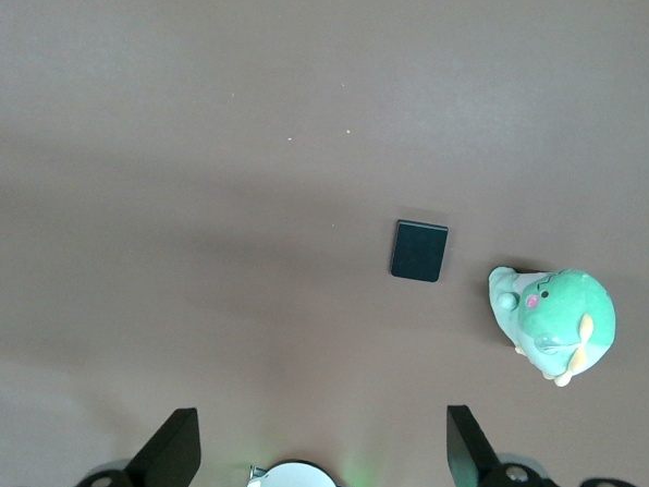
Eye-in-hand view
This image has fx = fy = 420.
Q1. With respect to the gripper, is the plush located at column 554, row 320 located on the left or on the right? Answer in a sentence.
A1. To line up with the plush located at column 554, row 320, the gripper must shift right.

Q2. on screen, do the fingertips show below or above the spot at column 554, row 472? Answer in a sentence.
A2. In the frame, the fingertips are above the spot at column 554, row 472.

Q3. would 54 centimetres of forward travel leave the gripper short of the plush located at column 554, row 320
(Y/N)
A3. N

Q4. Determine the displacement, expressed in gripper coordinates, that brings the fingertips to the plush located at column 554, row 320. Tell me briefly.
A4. You'd move 23.5 centimetres right, 3.9 centimetres down and 28.8 centimetres forward.

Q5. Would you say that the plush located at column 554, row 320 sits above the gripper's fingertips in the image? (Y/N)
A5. Y.

